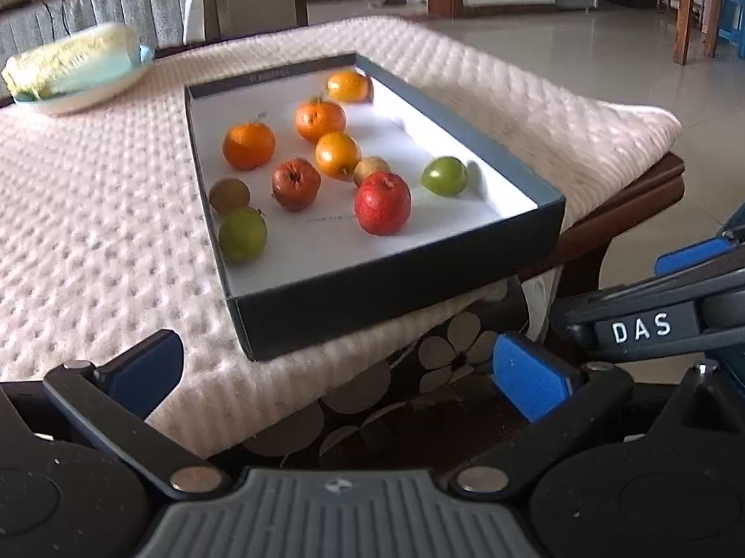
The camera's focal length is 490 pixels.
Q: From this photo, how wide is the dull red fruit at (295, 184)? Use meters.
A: About 0.031 meters
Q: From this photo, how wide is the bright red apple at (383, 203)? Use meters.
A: About 0.032 meters
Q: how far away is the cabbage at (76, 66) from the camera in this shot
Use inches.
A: About 20.5 inches
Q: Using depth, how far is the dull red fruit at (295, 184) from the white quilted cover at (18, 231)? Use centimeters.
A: About 23.1 centimeters
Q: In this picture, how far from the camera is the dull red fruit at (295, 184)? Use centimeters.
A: About 29.2 centimeters
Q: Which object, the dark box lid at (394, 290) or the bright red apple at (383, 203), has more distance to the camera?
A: The bright red apple
